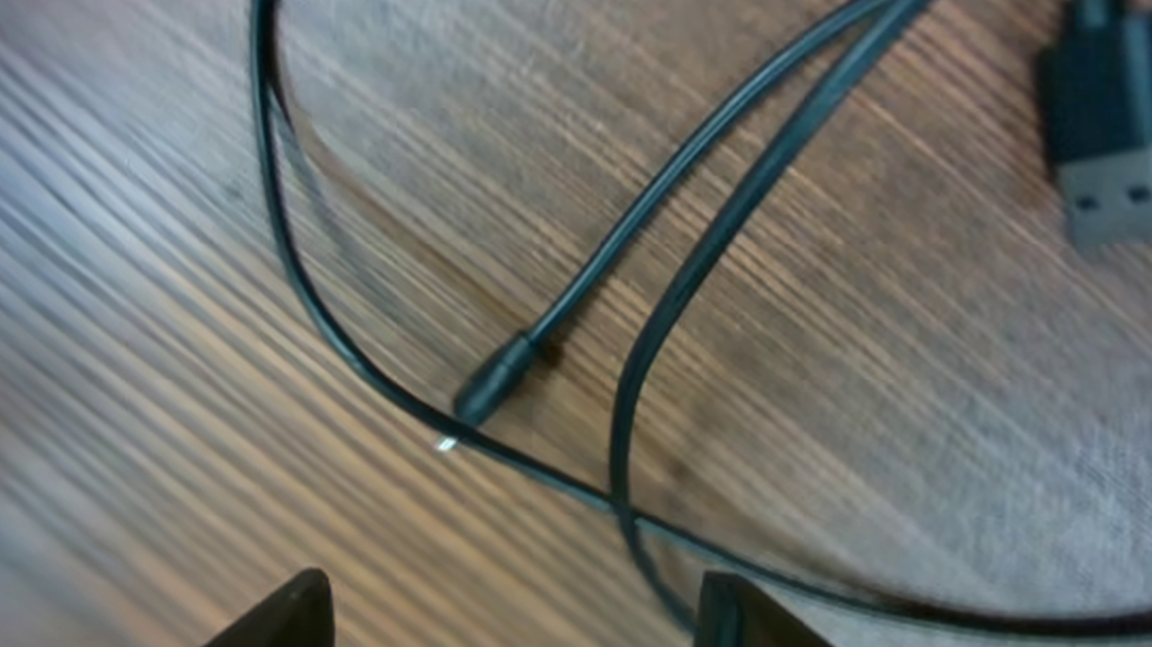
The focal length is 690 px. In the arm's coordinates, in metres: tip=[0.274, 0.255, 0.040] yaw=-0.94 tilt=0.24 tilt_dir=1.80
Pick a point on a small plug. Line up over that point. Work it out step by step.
Small plug: at (1106, 68)
Spot straight below the gripper: (581, 444)
Gap right in the image: about 0.074 m
Gap up in the image: about 0.070 m
Image right, in the arm's axes = (cos(yaw), sin(yaw)) = (cos(-0.94), sin(-0.94)) = (0.590, -0.808)
Image up, in the arm's axes = (-sin(yaw), cos(yaw)) = (0.808, 0.590)
Move = gap right * image right + gap up * image up = 0.074 * (0.590, -0.808) + 0.070 * (0.808, 0.590) = (0.100, -0.018) m
Goal = tip + move = (0.274, 0.255) + (0.100, -0.018) = (0.374, 0.237) m
Length of the move = sqrt(0.100^2 + (-0.018)^2) = 0.102 m
Lined up already (within 0.02 m)? 0.102 >= 0.02, so no
